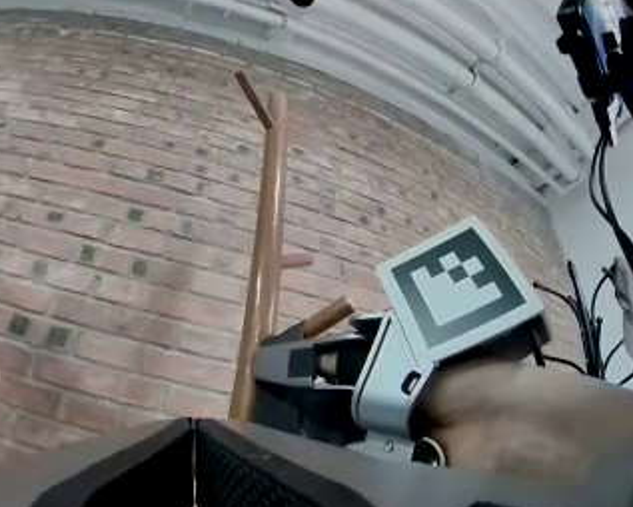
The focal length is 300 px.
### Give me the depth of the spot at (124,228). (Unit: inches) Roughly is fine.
Maybe 21 in.

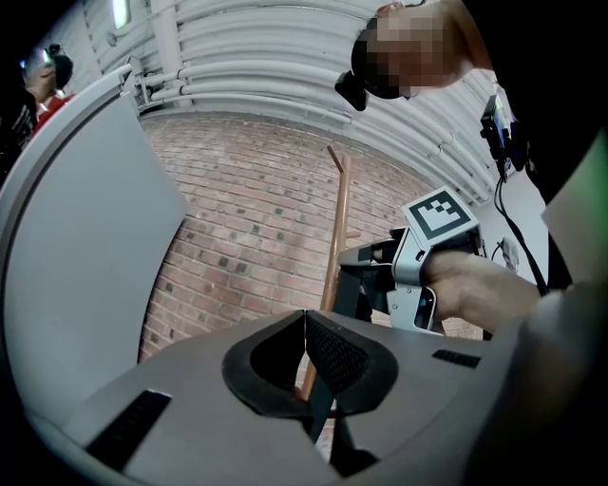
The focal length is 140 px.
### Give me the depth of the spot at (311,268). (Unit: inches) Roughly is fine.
Maybe 23 in.

